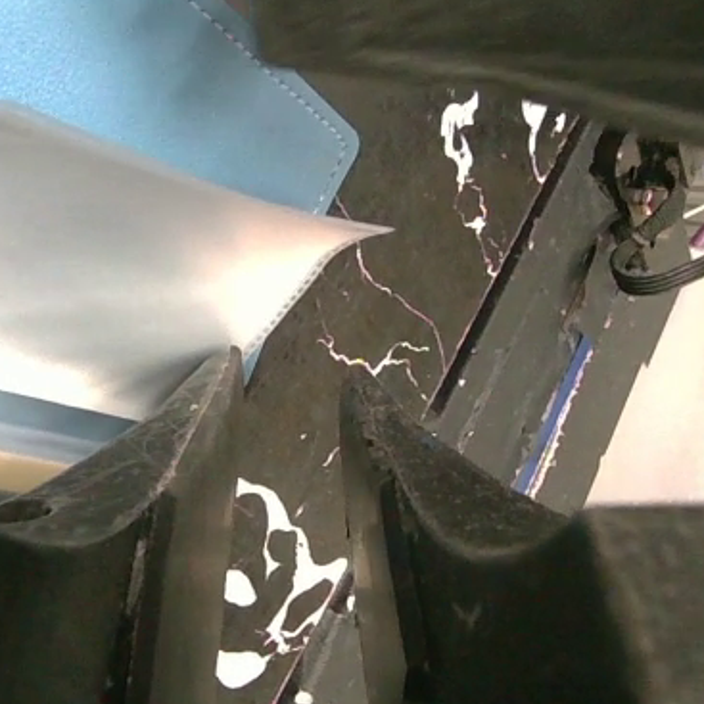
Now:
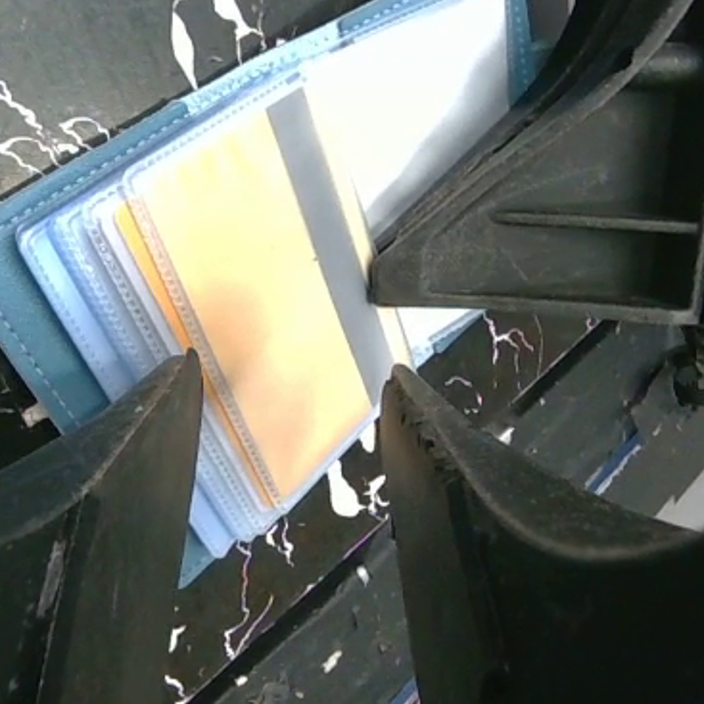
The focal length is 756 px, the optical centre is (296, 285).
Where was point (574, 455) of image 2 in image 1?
[520, 402]
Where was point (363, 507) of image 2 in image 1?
[270, 654]
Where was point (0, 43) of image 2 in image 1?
out of view
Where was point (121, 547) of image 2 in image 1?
on the gripper
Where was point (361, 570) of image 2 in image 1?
[300, 698]
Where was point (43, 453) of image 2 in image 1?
on the gripper
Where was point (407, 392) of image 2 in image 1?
on the gripper
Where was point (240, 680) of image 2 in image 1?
out of view
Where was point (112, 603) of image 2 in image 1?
on the gripper
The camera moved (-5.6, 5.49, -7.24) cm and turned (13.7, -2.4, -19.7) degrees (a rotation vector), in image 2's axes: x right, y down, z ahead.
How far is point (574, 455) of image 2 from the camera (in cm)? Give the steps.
Same point in image 1: (520, 402)
Lens distortion: small
Corrected for the turn = (520, 402) rotated by (-13.7, 2.4, 19.7) degrees = (484, 681)
Disparity in y = 681 − 455 = 226 px
Pixels from centre = 681 − 285 = 396 px
Depth = (focal length × move down − pixels from centre × move ahead) / disparity = (756 × 5.49 − 396 × (-7.24)) / 226 = (4150.44 − (-2867.04)) / 226 = 7017.48 / 226 = 31.1 cm
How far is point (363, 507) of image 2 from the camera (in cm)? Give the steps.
Same point in image 1: (270, 654)
Lens distortion: small
Corrected for the turn = (270, 654) rotated by (-13.7, 2.4, 19.7) degrees = (123, 875)
Disparity in y = 875 − 507 = 368 px
Pixels from centre = 875 − 285 = 590 px
Depth = (focal length × move down − pixels from centre × move ahead) / disparity = (756 × 5.49 − 590 × (-7.24)) / 368 = (4150.44 − (-4271.6)) / 368 = 8422.04 / 368 = 22.9 cm
